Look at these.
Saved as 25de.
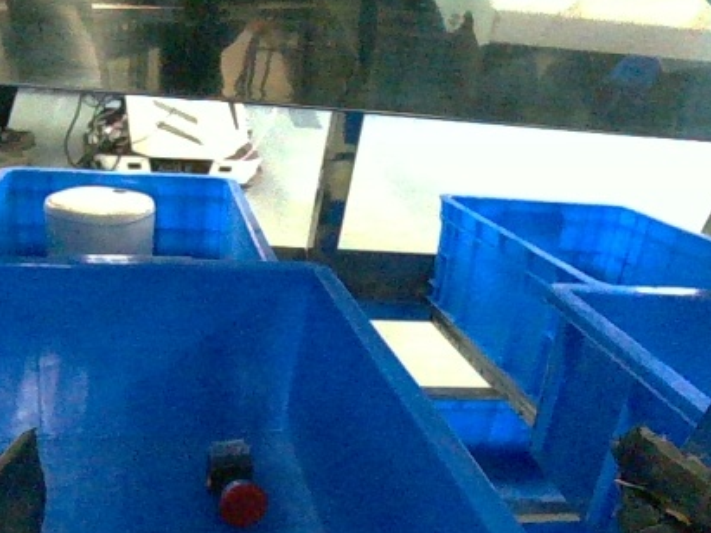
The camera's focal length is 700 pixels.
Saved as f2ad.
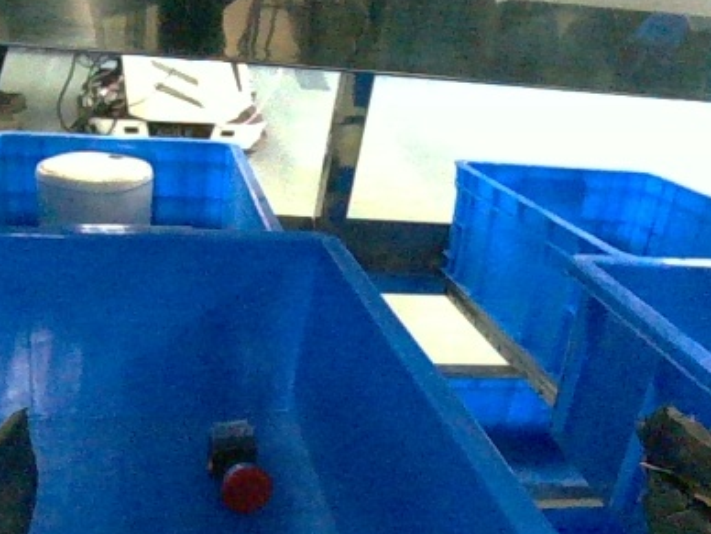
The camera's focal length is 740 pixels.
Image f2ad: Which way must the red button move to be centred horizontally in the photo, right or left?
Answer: right
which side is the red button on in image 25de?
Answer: left
